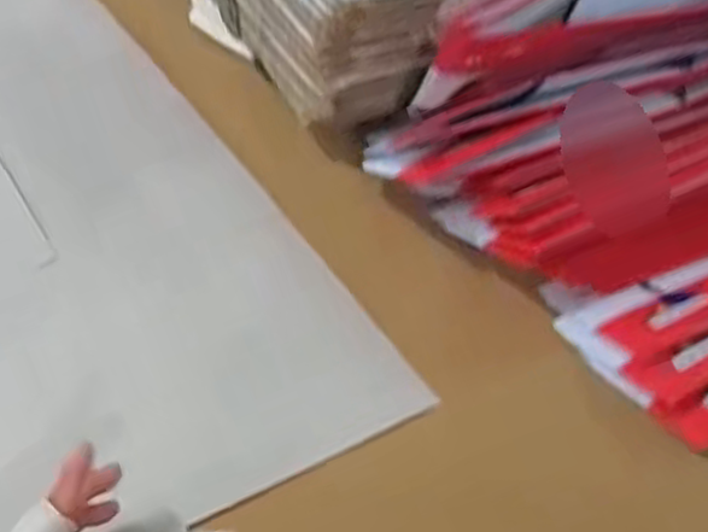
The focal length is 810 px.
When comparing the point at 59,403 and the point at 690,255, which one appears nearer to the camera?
the point at 59,403

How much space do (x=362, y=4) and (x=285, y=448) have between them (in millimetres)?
343

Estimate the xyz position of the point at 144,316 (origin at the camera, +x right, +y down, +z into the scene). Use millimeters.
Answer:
(-155, 37, 585)

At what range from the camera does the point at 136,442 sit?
0.508 m

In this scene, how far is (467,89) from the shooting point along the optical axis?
2.198 feet

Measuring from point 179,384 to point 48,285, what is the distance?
0.134 m

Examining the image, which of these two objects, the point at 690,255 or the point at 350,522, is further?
the point at 690,255

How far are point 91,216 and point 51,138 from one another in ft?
0.427

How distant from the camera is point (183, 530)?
1.560 ft

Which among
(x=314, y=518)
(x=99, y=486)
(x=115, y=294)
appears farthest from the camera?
(x=115, y=294)

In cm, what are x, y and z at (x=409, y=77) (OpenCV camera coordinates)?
(4.1, -15.3, 72.4)

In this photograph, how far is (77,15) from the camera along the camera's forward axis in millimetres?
842

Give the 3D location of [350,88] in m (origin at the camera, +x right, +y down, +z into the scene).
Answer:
(-0.007, -0.138, 0.682)

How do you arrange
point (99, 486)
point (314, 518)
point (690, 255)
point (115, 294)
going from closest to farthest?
1. point (99, 486)
2. point (314, 518)
3. point (115, 294)
4. point (690, 255)

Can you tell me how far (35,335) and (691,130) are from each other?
535mm

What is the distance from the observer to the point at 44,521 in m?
0.392

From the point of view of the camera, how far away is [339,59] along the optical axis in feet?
2.194

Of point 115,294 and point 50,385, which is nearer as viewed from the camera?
point 50,385

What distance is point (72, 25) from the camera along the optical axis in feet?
2.735

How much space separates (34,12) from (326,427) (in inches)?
22.29

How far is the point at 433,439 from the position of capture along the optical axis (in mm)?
561

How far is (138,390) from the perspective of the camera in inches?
21.09

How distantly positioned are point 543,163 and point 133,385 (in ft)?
1.149
